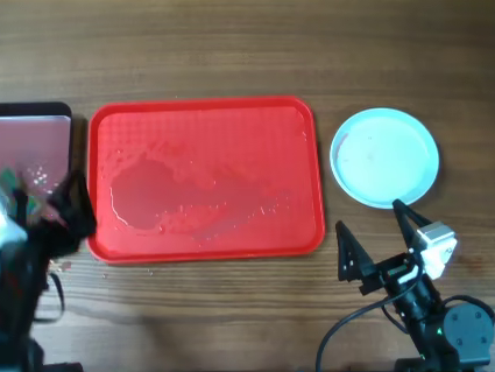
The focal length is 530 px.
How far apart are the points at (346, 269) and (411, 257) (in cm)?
10.3
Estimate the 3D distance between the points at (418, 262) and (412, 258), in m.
0.05
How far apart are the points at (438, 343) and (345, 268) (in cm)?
14.9
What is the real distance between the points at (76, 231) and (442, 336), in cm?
43.4
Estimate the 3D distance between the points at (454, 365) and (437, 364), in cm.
3.4
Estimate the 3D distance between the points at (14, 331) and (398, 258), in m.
0.46
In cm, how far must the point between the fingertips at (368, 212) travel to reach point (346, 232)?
5.8
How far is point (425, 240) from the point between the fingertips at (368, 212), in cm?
8.4
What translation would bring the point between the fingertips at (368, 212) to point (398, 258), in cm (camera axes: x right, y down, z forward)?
2.2, 5.6, -5.9
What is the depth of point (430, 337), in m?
0.63
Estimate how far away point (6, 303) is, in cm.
51.9
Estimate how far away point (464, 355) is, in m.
0.58
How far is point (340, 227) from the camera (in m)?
0.71
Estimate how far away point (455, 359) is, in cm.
58.6
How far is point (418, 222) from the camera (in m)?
0.72
